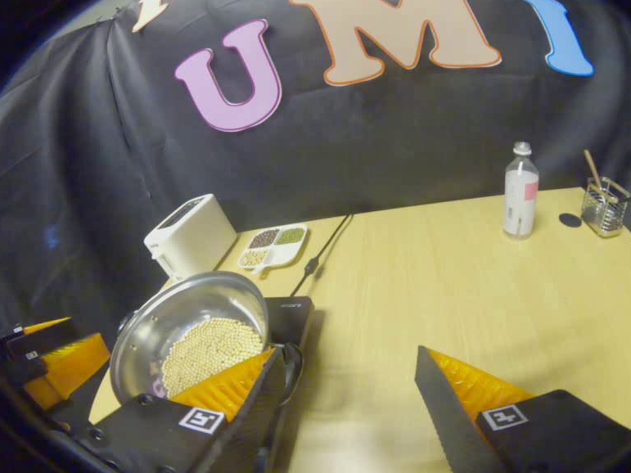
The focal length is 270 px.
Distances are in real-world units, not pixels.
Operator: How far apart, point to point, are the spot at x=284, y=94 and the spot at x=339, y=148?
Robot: 18.6 centimeters
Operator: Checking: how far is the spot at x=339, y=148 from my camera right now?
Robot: 54.3 centimeters
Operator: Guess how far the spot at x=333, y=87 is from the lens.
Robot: 45.3 centimeters
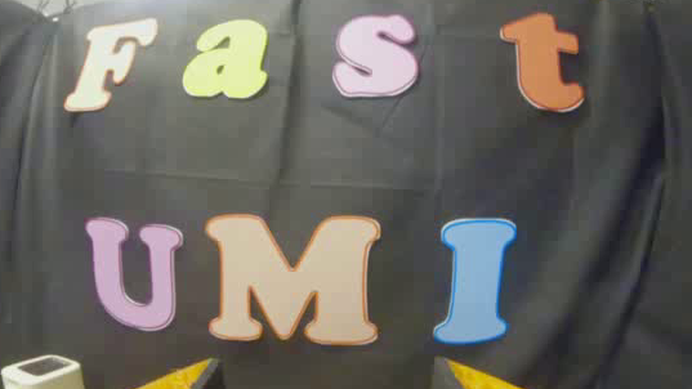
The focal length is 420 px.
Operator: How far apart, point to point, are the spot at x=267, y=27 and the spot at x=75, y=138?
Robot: 61.1 centimeters
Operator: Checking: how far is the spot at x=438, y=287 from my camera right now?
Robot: 82.3 centimeters
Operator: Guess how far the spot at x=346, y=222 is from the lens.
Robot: 85.1 centimeters
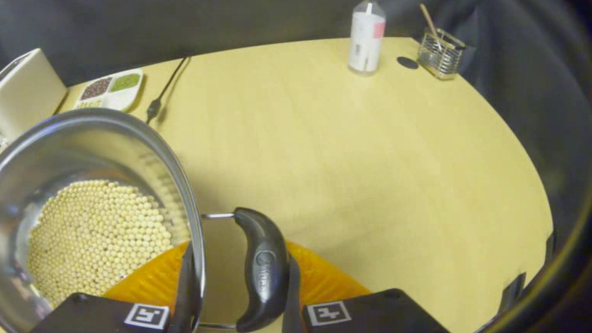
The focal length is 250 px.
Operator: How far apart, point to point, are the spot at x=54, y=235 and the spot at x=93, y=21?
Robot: 49.1 centimeters
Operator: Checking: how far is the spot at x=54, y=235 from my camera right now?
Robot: 14.8 centimeters
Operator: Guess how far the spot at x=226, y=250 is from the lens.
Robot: 24.7 centimeters
